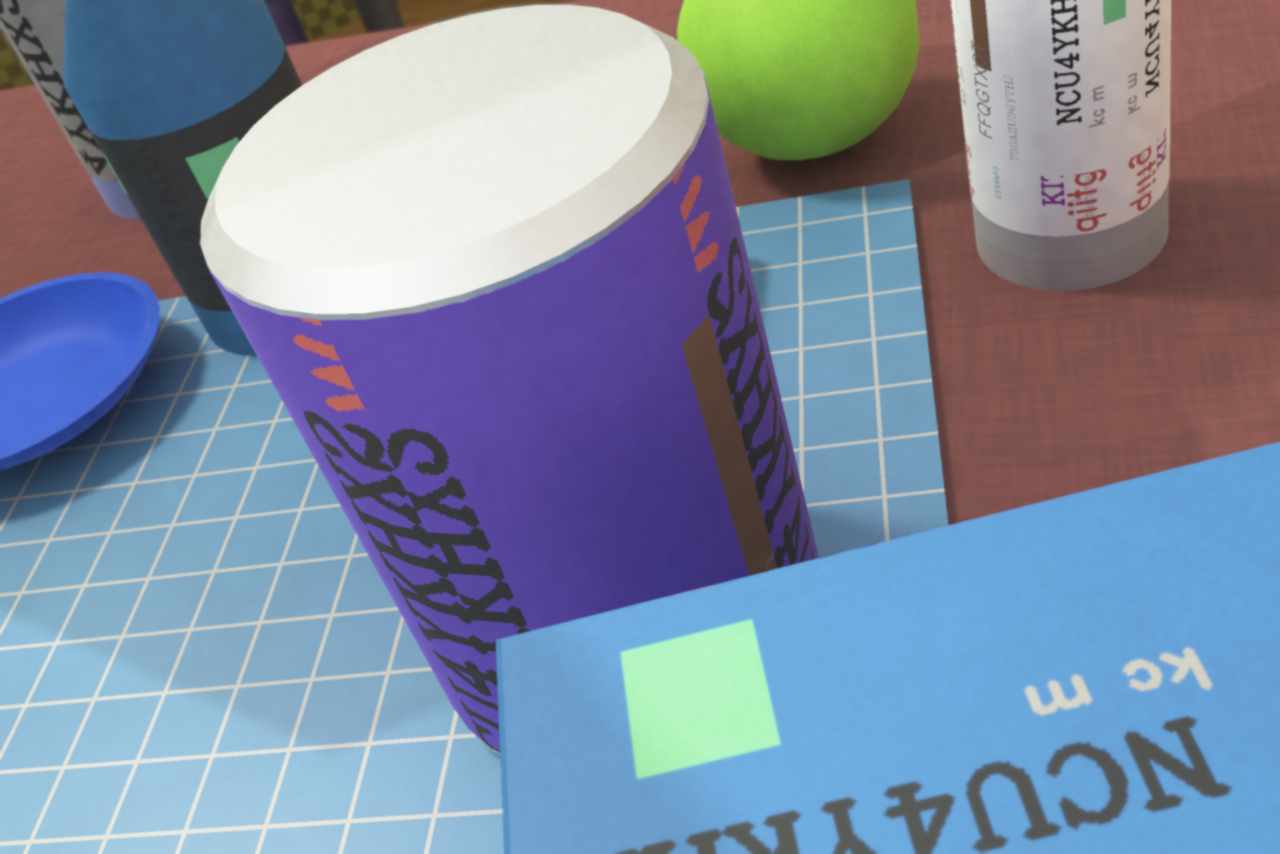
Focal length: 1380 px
lens-to-can seen at (515, 326) distance: 17.0 centimetres
real distance the can seen at (515, 326) to the spot at (1223, 740): 9.4 centimetres
true distance the spot at (638, 237) to the spot at (98, 40): 19.3 centimetres
the spot at (430, 225) → the spot at (194, 167) length: 17.5 centimetres
